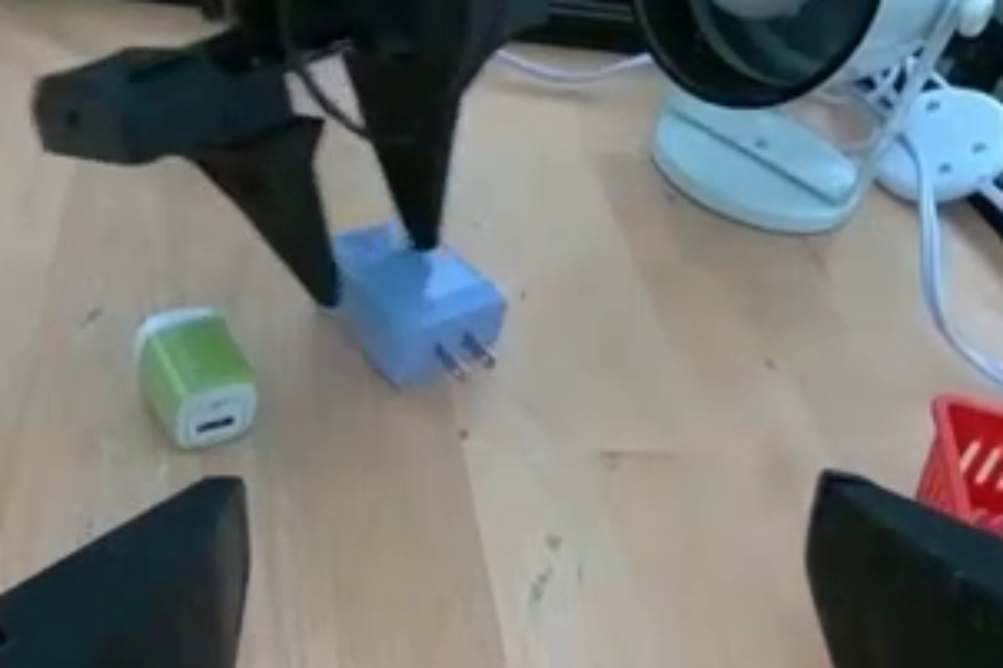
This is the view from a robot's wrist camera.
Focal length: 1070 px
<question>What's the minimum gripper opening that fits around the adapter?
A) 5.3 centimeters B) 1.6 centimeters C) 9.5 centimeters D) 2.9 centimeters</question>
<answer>A</answer>
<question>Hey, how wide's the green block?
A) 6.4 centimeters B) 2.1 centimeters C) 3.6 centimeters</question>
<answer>C</answer>
